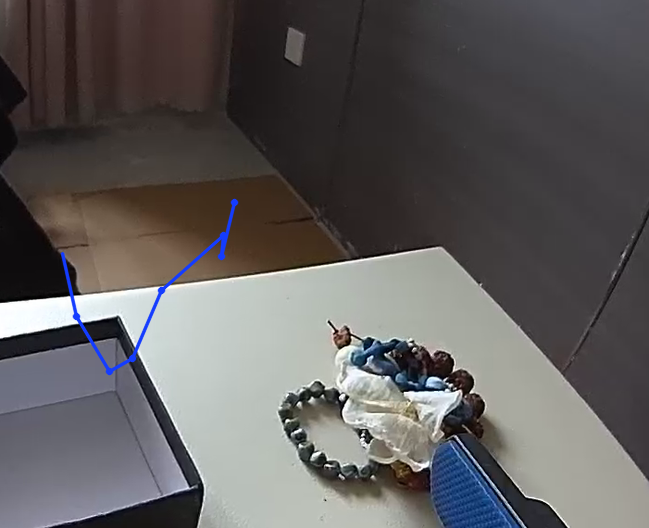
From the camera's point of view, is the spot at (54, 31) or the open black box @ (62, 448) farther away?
spot at (54, 31)
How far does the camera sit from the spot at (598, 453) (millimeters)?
345
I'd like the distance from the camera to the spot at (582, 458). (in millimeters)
340
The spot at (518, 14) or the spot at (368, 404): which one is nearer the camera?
spot at (368, 404)
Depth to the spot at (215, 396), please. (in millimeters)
329
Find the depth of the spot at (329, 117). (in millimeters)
1310
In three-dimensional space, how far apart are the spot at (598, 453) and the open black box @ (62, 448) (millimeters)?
339
